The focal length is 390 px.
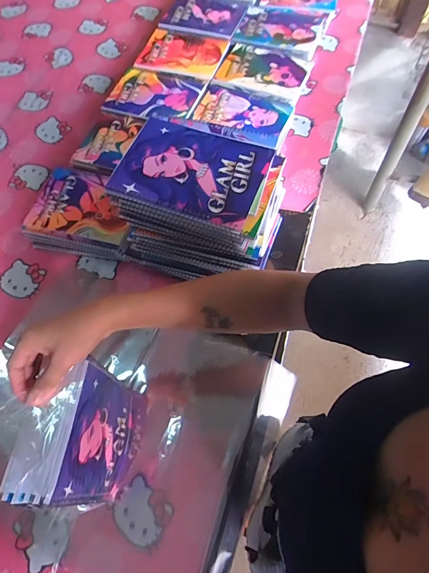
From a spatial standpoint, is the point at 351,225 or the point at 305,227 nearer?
the point at 305,227

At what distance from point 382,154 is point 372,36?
23.19 inches

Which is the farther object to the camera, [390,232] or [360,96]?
[360,96]

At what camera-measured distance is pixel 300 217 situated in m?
0.779

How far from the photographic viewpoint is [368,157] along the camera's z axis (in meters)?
2.196

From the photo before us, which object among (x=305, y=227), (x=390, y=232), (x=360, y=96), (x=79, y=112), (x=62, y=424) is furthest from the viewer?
(x=360, y=96)

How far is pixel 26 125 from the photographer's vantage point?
3.068ft

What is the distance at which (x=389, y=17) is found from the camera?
1909mm

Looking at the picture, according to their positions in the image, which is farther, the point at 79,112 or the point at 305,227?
the point at 79,112

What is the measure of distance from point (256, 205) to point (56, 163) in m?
0.573

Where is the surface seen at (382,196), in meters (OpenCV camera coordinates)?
(0.870, -0.464, 1.998)

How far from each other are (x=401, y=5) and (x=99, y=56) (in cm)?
163.2

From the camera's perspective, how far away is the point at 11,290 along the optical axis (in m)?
0.724

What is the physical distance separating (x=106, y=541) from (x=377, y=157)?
225.6 centimetres

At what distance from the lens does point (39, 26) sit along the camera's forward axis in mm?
1139

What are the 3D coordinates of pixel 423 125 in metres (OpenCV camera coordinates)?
(1.160, -0.896, 2.142)

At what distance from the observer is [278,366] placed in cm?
65.6

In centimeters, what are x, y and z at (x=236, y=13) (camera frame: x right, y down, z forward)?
(6.0, -74.5, 105.1)

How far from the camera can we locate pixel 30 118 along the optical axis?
94.9cm

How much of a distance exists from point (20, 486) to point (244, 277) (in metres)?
0.318

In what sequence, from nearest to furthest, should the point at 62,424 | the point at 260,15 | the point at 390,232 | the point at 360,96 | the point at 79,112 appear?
1. the point at 62,424
2. the point at 79,112
3. the point at 260,15
4. the point at 390,232
5. the point at 360,96

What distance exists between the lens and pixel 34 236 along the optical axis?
0.731m

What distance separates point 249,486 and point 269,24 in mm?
1115
